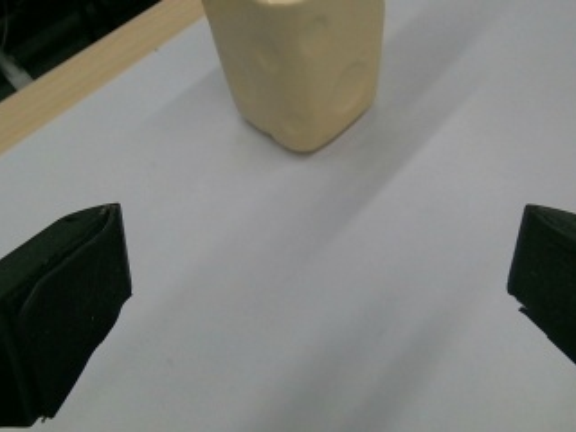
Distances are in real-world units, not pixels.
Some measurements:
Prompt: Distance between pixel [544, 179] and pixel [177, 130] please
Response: Roughly 24.7 centimetres

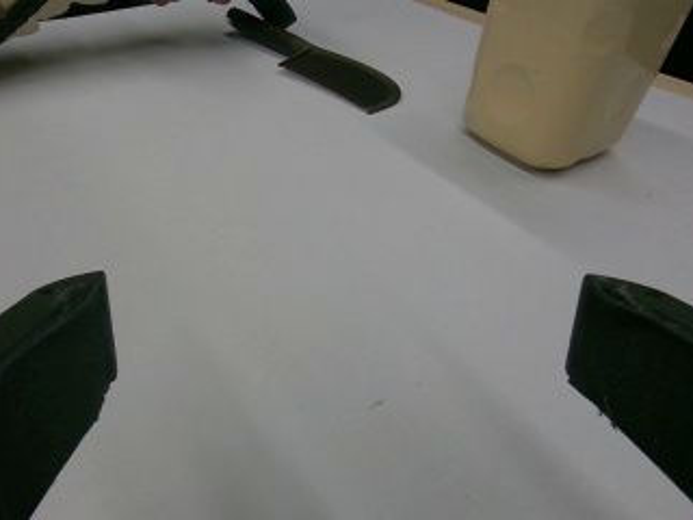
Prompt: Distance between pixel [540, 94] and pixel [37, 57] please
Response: Roughly 42.7 centimetres

